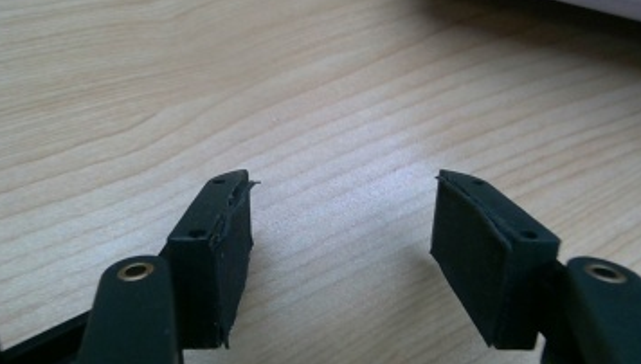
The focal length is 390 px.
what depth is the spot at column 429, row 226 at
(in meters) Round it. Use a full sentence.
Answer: From the viewpoint of this photo, the spot at column 429, row 226 is 0.12m away.
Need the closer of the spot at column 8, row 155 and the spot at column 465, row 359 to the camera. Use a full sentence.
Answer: Checking the spot at column 8, row 155 against the spot at column 465, row 359, the one with less depth is the spot at column 465, row 359.
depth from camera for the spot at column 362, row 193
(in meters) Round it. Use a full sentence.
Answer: Seen from the camera, the spot at column 362, row 193 lies at a depth of 0.12m.
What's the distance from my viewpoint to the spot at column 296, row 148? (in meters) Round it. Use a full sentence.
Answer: Looking through the camera, the spot at column 296, row 148 is about 0.13m away.
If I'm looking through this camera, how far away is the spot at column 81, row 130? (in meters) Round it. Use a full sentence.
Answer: Measured from the camera, the spot at column 81, row 130 is 0.13m away.
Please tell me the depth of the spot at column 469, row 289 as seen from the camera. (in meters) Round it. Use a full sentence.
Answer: The z-distance from the camera to the spot at column 469, row 289 is 0.08m.
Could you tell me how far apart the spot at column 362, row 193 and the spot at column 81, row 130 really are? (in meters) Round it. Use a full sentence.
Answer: A string stretched from the spot at column 362, row 193 to the spot at column 81, row 130 would measure 0.10m.
